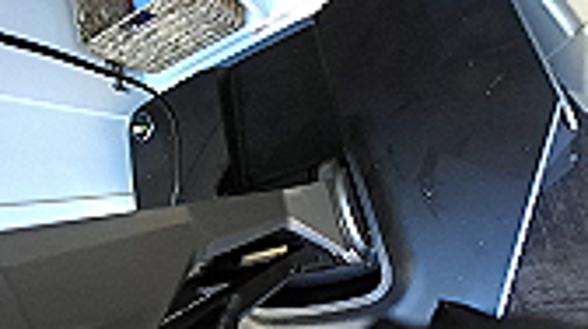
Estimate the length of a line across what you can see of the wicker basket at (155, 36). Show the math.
Actual size ≈ 30.1 cm
Edge pixels: (82, 36), (222, 36)
Size in pixels = 222 − 82 = 140 px
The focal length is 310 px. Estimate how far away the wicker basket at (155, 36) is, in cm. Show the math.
Distance = focal length × actual size ÷ size in pixels = 310 × 30.1 ÷ 140 = 66.7 cm
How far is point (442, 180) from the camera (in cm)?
35.8
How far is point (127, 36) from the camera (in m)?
0.637
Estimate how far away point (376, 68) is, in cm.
41.0
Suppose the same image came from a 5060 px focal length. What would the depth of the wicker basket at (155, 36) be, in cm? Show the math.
Distance = focal length × actual size ÷ size in pixels = 5060 × 30.1 ÷ 140 = 1087.9 cm
